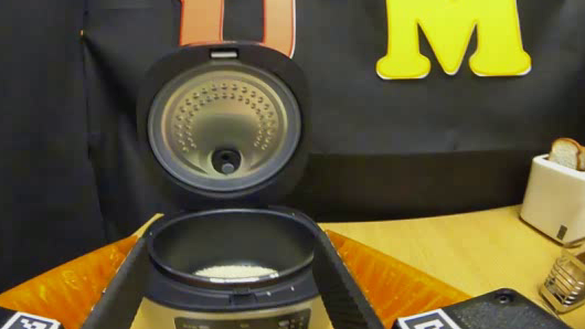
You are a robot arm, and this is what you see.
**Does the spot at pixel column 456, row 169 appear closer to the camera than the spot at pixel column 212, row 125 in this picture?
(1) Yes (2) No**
2

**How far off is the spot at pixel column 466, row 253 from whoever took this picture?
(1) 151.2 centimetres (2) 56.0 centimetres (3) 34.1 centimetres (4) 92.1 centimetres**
2

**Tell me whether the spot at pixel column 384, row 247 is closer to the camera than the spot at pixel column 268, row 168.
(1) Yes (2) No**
2

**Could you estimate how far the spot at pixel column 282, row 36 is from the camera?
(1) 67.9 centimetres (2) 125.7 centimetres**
1

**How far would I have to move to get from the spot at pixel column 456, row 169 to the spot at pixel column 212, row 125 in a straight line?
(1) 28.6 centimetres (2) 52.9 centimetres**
2

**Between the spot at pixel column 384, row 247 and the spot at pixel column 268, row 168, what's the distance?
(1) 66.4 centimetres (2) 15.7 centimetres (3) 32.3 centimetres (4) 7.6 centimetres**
3

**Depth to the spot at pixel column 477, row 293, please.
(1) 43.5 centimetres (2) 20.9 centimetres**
1

